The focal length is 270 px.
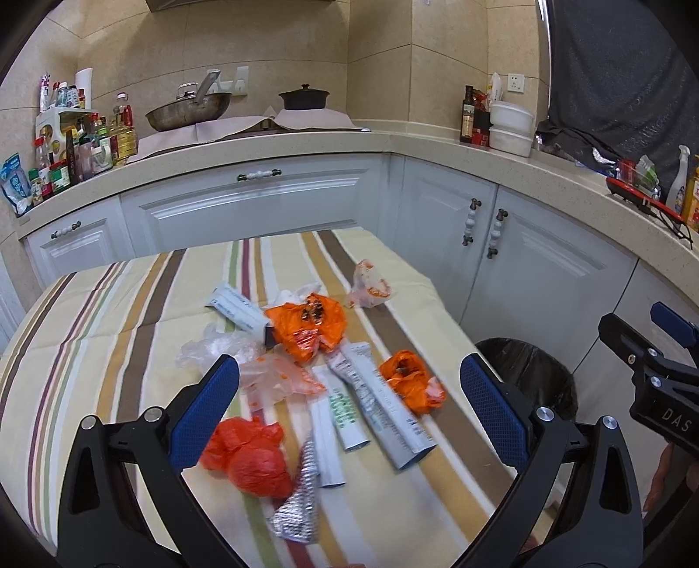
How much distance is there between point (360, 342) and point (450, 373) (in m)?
0.096

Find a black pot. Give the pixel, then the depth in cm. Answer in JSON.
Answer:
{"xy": [304, 97], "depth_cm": 78.2}

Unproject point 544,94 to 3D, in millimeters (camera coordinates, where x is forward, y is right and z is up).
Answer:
(669, 781, 761)

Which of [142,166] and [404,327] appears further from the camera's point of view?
[142,166]

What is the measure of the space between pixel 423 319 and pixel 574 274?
1.150 ft

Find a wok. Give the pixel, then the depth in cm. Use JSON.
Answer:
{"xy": [188, 111], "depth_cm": 57.4}

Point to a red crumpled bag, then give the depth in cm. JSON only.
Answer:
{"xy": [251, 455], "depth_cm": 12.8}

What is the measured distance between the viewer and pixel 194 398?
0.246ft

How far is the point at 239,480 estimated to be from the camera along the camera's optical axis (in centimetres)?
11.8

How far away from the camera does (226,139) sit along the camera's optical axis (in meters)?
0.574

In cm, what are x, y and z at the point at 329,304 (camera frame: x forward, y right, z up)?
(26.4, -2.1, -2.1)

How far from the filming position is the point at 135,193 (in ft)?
1.600

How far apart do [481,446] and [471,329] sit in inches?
21.65

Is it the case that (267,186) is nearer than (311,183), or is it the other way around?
(267,186)

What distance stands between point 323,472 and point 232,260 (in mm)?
351

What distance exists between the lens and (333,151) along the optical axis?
68.1 centimetres

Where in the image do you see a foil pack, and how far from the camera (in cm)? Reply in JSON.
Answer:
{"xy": [302, 493], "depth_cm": 13.0}

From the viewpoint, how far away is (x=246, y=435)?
0.143 metres

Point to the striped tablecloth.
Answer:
(109,306)

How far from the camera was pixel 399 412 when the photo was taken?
16.9cm

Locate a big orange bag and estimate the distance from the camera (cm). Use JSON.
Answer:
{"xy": [305, 331], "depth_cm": 22.7}

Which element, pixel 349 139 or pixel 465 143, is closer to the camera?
pixel 349 139

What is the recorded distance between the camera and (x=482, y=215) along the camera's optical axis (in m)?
0.548
